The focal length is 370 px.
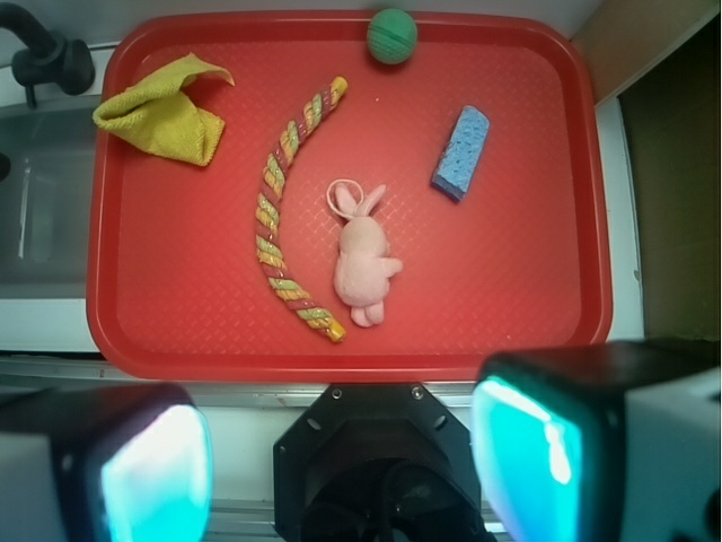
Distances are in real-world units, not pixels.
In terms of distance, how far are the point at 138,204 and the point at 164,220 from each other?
26 millimetres

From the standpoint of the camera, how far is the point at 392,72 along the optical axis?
11.89 inches

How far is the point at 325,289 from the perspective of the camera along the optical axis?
0.288 meters

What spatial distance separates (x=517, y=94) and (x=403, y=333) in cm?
22.1

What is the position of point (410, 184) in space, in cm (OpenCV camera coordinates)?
(5.3, -7.3, 29.5)

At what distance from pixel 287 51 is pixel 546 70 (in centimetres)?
22.2

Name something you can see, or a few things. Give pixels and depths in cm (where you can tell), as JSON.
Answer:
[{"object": "yellow cloth", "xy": [164, 113], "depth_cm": 27.5}, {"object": "red tray", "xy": [542, 305]}, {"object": "dark faucet", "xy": [45, 57]}, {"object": "braided rope", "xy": [266, 223]}, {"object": "pink plush bunny", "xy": [363, 260]}]

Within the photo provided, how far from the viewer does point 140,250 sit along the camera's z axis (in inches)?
11.45

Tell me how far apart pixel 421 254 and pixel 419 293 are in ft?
0.098

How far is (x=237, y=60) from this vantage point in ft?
0.997

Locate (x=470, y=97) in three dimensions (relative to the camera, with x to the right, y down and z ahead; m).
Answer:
(0.106, -0.148, 0.301)

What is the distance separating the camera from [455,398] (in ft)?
0.926

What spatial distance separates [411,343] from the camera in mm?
285

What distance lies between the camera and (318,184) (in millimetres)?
293

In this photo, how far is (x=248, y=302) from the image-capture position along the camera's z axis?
28.7cm
